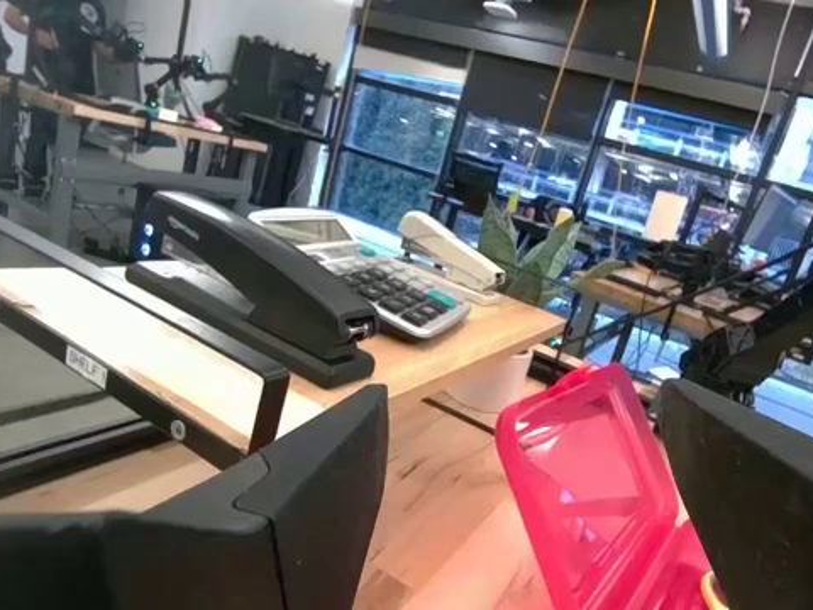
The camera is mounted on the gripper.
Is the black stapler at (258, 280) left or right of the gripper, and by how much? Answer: left: 4.8in
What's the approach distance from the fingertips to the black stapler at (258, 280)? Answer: 6.7in
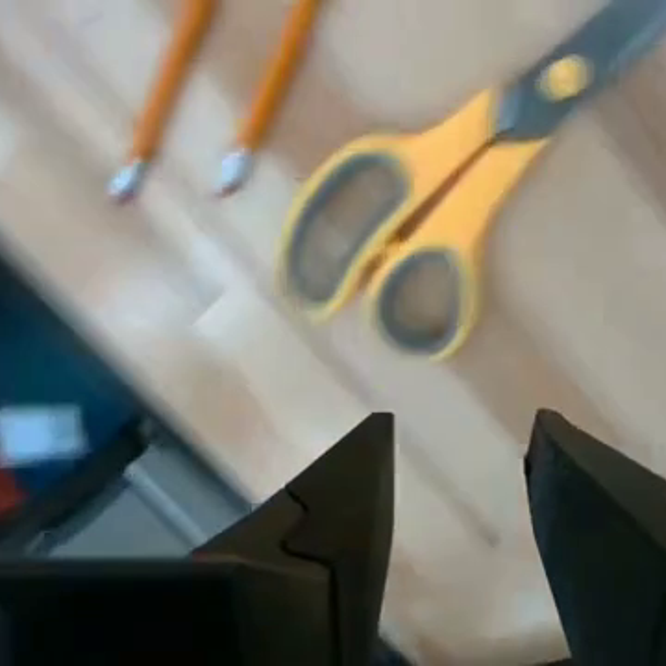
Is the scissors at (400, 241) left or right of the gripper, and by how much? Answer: left: 0.5in
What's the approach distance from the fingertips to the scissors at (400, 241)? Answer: 4.5in
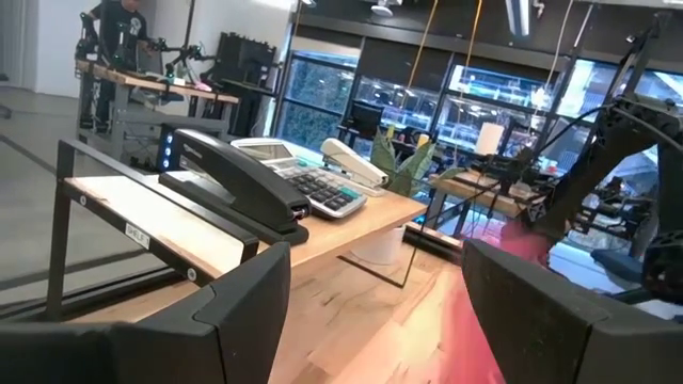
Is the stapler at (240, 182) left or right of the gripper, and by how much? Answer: left: 3.8in
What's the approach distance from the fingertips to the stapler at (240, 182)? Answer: 6.9in
